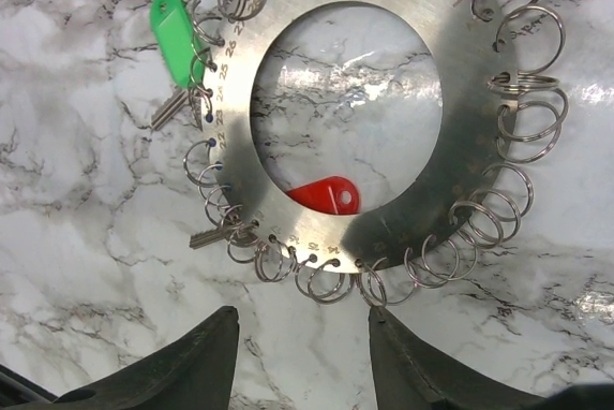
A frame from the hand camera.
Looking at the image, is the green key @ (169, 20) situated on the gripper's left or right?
Left, no doubt.
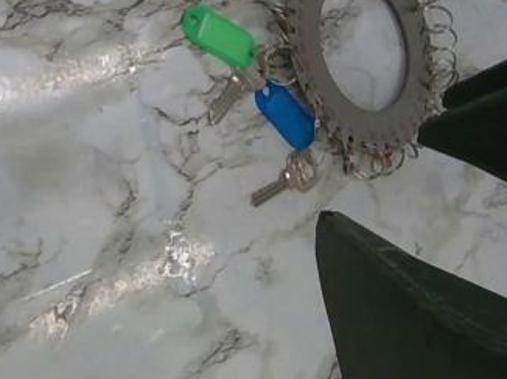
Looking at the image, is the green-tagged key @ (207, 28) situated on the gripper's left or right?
Right, no doubt.
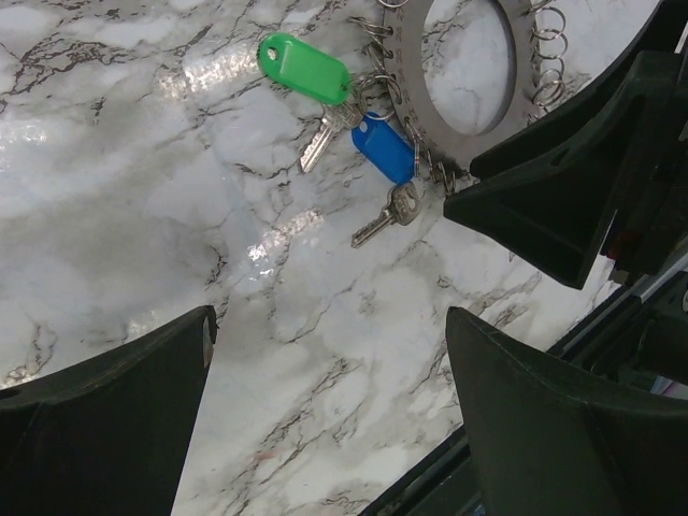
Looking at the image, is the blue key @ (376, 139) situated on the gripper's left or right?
Right, no doubt.
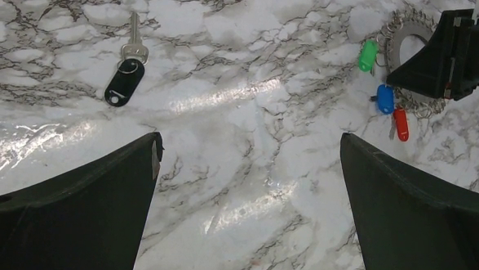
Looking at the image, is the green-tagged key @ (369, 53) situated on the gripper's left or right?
Right, no doubt.
